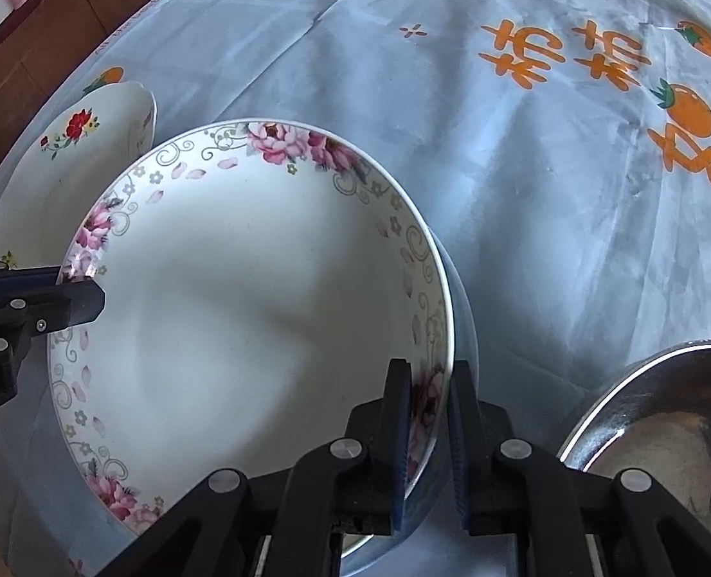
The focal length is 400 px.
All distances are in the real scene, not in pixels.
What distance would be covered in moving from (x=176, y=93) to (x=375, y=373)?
255mm

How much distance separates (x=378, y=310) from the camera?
0.14 m

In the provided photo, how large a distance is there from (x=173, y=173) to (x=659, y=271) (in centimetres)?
23.8

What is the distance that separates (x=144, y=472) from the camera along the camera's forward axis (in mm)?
137

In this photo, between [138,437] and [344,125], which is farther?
[344,125]

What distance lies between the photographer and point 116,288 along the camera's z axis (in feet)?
0.53

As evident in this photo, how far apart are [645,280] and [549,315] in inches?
2.27

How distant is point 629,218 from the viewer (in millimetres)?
166

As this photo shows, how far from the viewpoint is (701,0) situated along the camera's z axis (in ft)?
0.78

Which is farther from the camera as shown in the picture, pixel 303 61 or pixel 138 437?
pixel 303 61

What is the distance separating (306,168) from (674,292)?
0.18 metres

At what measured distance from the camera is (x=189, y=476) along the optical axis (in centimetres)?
14.1

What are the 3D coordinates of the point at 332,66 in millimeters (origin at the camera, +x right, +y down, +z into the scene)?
(-20, -146, 233)

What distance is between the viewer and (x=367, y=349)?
14.4 centimetres

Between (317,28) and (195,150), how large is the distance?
17.2cm

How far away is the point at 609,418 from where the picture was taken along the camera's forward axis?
0.324ft

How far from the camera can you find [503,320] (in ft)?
0.53

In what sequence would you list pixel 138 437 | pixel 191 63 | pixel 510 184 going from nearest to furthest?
1. pixel 138 437
2. pixel 510 184
3. pixel 191 63

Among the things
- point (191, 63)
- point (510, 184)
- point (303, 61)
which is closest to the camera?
point (510, 184)

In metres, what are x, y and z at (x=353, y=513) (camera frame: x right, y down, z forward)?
(-0.002, 0.042, 0.066)

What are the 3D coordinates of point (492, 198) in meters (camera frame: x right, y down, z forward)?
(0.066, -0.044, 0.181)

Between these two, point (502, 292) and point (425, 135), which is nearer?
point (502, 292)

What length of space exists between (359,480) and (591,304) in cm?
13.8
